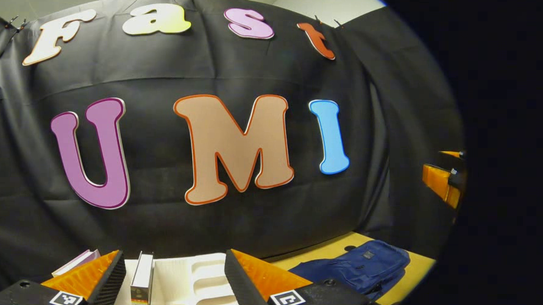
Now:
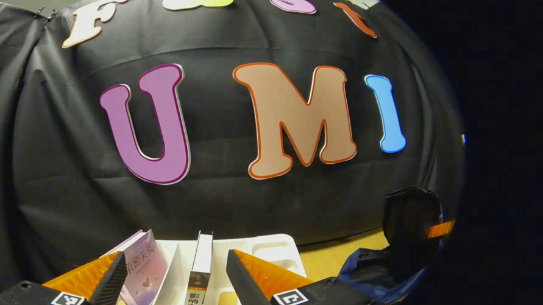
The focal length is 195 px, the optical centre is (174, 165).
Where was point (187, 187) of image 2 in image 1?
[130, 211]
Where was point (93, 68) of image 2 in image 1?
[47, 91]
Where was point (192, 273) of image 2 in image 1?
[132, 288]
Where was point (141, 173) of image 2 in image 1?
[87, 197]
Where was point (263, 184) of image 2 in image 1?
[200, 208]
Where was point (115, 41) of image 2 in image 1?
[71, 64]
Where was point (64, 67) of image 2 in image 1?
[21, 85]
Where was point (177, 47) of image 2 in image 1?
[127, 76]
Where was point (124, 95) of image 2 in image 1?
[71, 123]
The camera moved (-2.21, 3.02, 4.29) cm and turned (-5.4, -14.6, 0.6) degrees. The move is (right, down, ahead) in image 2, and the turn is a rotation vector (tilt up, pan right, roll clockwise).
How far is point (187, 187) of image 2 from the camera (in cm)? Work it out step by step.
Same point in image 1: (130, 211)
Lens distortion: too large to triangulate
Depth ~ 51.4 cm
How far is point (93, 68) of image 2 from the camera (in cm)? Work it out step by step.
Same point in image 1: (47, 91)
Lens distortion: too large to triangulate
Depth ~ 52.7 cm
